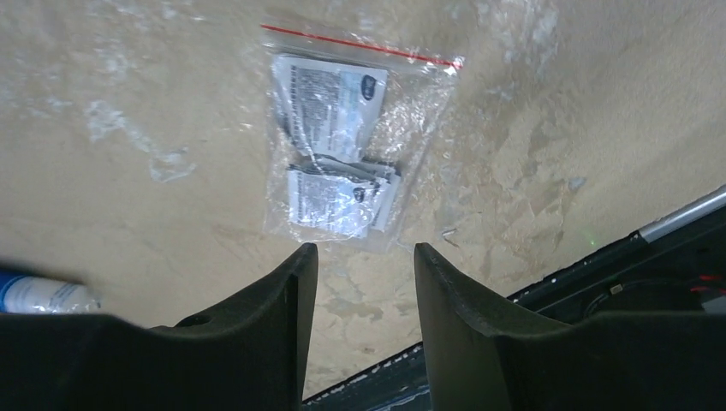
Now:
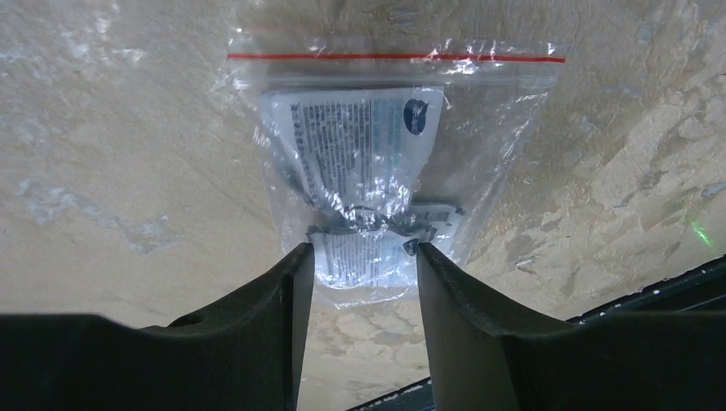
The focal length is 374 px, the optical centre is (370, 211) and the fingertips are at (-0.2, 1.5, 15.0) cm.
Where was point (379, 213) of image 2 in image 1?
[340, 163]
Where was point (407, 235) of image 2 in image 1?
[356, 183]
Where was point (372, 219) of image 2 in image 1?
[335, 169]
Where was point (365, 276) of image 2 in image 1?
[324, 218]
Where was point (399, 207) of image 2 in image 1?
[353, 158]
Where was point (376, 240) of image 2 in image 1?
[335, 184]
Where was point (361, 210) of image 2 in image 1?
[328, 159]
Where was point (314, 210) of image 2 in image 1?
[295, 150]
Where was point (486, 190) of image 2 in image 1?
[417, 159]
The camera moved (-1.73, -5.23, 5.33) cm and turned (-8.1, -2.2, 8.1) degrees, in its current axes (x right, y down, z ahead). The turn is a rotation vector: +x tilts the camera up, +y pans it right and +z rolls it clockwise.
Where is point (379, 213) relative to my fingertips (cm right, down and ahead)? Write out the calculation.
Same point in image 1: (340, 163)
Lens distortion: small
Without the rotation = (340, 163) rotated by (8.1, 2.2, -8.1) degrees = (343, 112)
Parallax in y = 112 - 213 = -101 px
Pixels from centre = 112 - 211 = -99 px
Depth = (focal length * move down - pixels from centre * move ahead) / parallax = (374 * (-5.23) - (-99) * 5.33) / (-101) = (-1956.02 - (-527.67)) / (-101) = -1428.35 / (-101) = 14.1 cm
Right of the camera = (x - centre x) * depth / focal length = (379 - 370) * 14.1 / 374 = 0.3 cm
Down from the camera = (y - centre y) * depth / focal length = (213 - 211) * 14.1 / 374 = 0.1 cm
Offset = (right, down, depth) - fingertips = (0.3, 0.1, 14.1) - (-0.2, 1.5, 15.0) = (0.5, -1.4, -0.9) cm
Is that point where the fingertips would close? maybe
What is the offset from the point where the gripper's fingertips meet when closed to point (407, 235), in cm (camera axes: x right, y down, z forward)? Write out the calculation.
Same point in image 1: (356, 183)
Lens distortion: small
Without the rotation = (356, 183) rotated by (8.1, 2.2, -8.1) degrees = (363, 130)
Parallax in y = 130 - 235 = -105 px
Pixels from centre = 130 - 211 = -81 px
Depth = (focal length * move down - pixels from centre * move ahead) / parallax = (374 * (-5.23) - (-81) * 5.33) / (-105) = (-1956.02 - (-431.73)) / (-105) = -1524.29 / (-105) = 14.5 cm
Right of the camera = (x - centre x) * depth / focal length = (407 - 370) * 14.5 / 374 = 1.4 cm
Down from the camera = (y - centre y) * depth / focal length = (235 - 211) * 14.5 / 374 = 0.9 cm
Offset = (right, down, depth) - fingertips = (1.4, 0.9, 14.5) - (-0.2, 1.5, 15.0) = (1.6, -0.6, -0.5) cm
Is that point where the fingertips would close? yes
